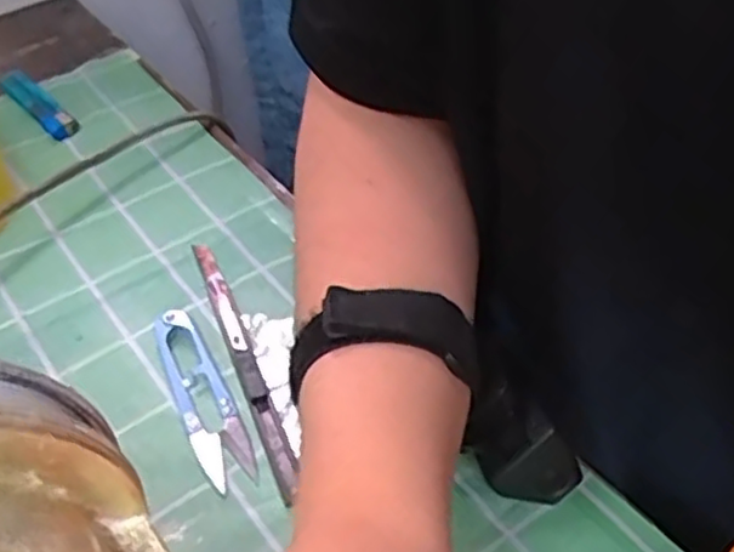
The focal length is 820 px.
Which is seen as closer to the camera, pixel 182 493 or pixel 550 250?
pixel 550 250

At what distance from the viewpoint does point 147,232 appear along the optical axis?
1.486 ft

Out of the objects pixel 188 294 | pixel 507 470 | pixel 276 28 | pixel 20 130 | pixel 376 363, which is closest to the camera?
pixel 376 363

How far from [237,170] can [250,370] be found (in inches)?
6.19

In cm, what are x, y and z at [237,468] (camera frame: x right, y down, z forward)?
(-5.6, 8.3, 35.3)

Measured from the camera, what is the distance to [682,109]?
0.234m

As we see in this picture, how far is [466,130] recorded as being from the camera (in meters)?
0.314

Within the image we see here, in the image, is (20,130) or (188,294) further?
(20,130)

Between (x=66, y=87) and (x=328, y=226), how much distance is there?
317 millimetres

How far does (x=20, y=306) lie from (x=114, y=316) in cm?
5.0

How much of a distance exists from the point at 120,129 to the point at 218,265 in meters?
0.153

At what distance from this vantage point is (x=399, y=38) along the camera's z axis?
0.308m

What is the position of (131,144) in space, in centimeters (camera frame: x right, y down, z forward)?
(-13.9, -7.7, 48.8)

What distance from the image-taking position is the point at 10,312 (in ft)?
1.383

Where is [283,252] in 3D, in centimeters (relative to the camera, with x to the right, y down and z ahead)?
(-4.5, -1.2, 44.0)

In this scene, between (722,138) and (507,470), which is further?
(507,470)

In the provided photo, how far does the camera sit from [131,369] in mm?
394

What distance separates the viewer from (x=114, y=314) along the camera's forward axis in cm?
41.8

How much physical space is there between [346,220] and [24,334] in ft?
0.643

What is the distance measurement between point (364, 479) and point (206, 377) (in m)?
0.176

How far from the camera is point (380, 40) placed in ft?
1.039

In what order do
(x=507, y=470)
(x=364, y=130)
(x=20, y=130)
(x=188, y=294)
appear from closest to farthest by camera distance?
(x=507, y=470), (x=364, y=130), (x=188, y=294), (x=20, y=130)

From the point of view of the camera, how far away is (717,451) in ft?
1.010
